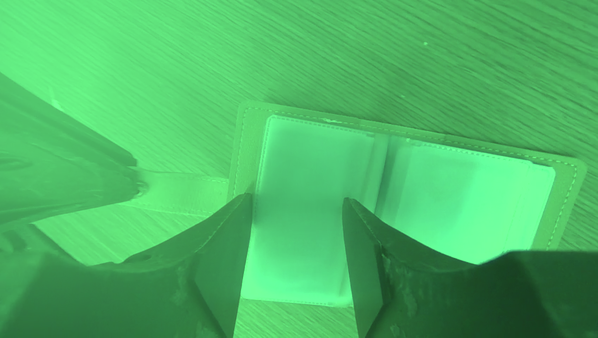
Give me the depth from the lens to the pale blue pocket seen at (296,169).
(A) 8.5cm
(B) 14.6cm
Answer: B
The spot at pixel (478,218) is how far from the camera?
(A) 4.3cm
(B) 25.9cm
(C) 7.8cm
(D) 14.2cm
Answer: D
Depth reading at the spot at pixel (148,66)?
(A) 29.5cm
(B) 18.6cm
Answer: B
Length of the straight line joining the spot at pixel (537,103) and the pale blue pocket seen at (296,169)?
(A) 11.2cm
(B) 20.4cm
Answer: A
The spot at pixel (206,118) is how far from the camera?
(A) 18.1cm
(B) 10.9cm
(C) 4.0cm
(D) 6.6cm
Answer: A
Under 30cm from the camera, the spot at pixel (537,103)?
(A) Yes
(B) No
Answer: A
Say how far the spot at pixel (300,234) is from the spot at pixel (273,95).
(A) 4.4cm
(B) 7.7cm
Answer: B
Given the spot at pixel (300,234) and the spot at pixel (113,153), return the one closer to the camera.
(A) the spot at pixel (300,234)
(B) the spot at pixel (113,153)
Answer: B
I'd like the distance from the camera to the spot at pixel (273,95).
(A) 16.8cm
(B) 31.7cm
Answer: A
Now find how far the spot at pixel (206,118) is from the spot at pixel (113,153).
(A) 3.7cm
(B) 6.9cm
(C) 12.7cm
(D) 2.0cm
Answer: B
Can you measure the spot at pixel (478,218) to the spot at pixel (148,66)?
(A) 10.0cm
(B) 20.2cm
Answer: B
